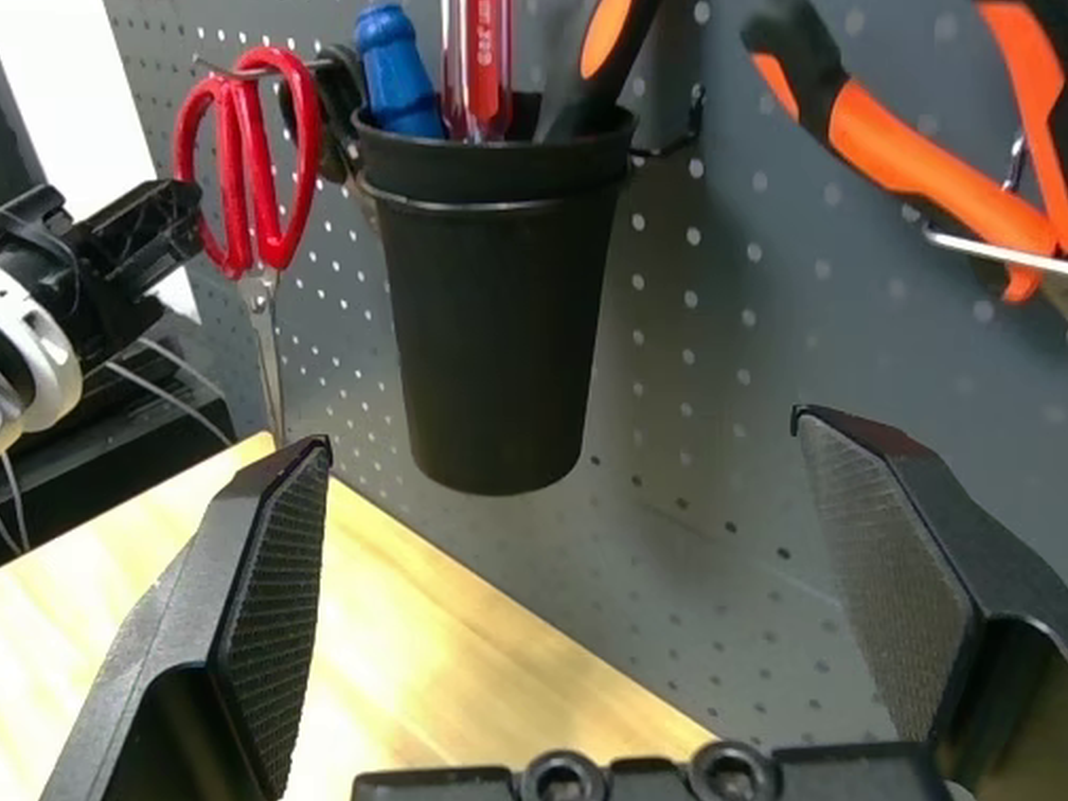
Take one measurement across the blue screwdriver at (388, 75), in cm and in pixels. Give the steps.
Actual size: about 1.6 cm
Edge pixels: (368, 82), (423, 66)
Apparent size = sqrt((423 - 368)^2 + (82 - 66)^2) = 57 px
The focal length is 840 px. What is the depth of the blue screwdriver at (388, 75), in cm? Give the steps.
Distance = focal length * actual size / apparent size = 840 * 1.6 / 57 = 23.6 cm
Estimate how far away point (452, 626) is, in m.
0.460
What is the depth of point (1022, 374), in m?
0.237
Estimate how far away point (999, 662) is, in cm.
8.1
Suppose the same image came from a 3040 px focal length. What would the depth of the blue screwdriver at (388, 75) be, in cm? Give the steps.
Distance = focal length * actual size / apparent size = 3040 * 1.6 / 57 = 85.3 cm
